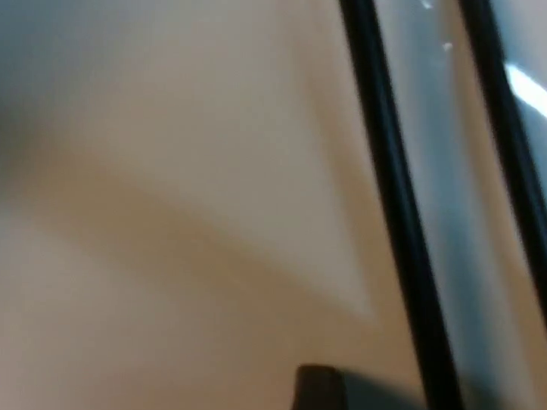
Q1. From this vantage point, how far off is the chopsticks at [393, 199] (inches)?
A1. 4.4 in.

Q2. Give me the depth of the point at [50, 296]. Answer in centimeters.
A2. 11.1 cm.

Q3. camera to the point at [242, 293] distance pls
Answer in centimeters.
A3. 11.3 cm.

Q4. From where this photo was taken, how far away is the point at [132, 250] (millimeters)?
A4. 110 mm.

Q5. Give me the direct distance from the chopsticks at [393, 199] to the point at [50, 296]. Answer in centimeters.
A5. 5.8 cm.

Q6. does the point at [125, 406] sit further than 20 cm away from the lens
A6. No.

